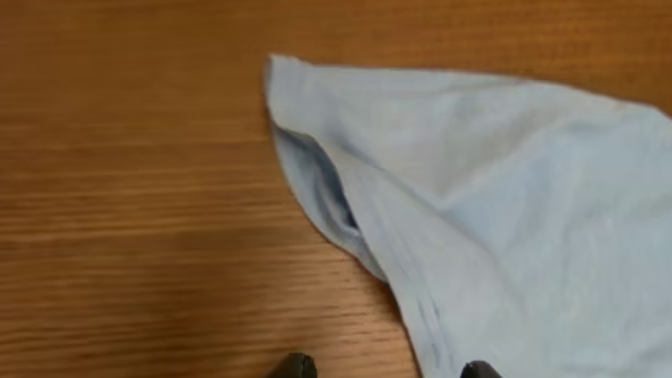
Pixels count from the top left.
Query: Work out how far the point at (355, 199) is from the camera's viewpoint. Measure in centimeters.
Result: 24.4 cm
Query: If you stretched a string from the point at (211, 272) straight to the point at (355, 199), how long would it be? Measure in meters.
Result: 0.073 m
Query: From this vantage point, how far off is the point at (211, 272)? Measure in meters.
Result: 0.235 m
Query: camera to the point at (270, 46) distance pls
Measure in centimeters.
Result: 26.3 cm
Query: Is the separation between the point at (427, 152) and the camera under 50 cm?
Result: Yes
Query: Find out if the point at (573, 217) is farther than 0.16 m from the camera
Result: Yes
